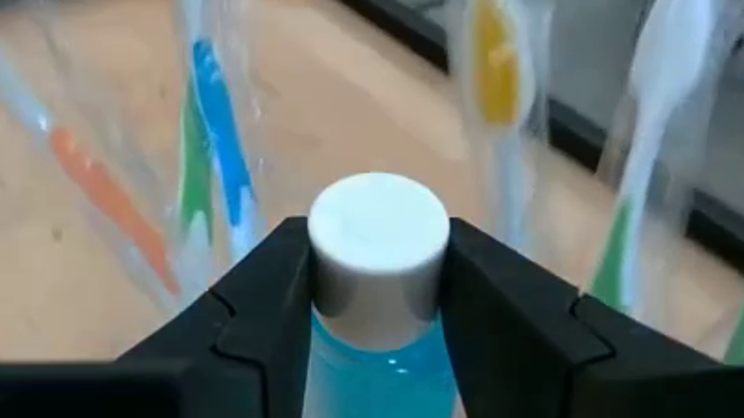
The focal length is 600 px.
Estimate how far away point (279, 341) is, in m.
0.066
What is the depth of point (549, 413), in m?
0.063
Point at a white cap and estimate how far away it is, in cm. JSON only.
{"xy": [378, 220], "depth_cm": 9.5}
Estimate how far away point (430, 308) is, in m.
0.095
